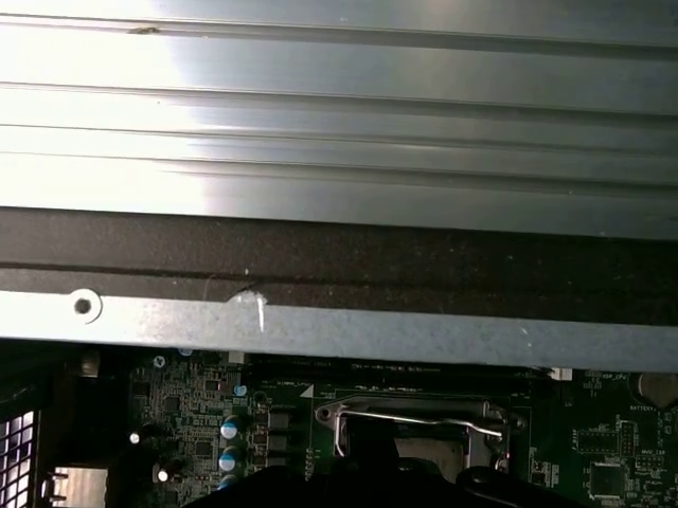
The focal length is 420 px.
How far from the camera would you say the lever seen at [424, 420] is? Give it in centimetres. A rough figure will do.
It's 20 cm away.

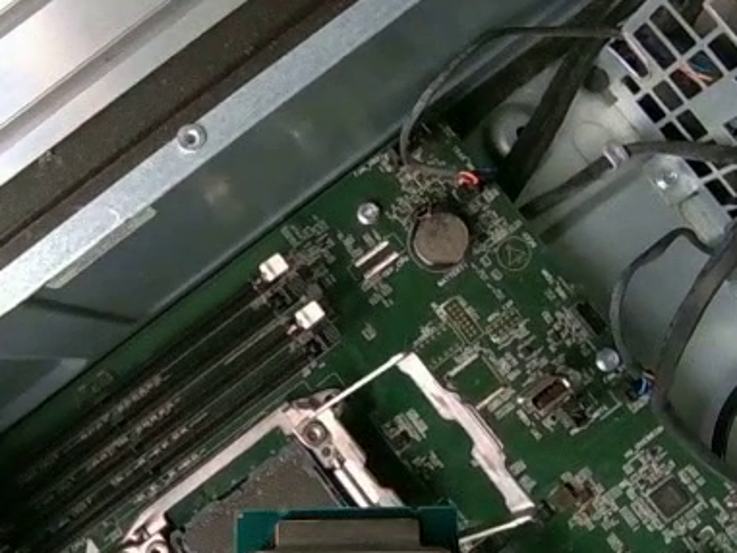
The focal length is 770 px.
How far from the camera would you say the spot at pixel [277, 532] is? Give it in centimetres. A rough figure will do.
It's 14 cm away.

